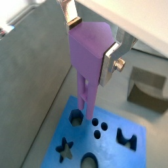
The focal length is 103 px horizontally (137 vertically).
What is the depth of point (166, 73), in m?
0.430
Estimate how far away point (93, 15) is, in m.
0.574
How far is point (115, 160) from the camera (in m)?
0.243
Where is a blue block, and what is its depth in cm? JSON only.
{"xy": [111, 147], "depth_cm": 25.6}
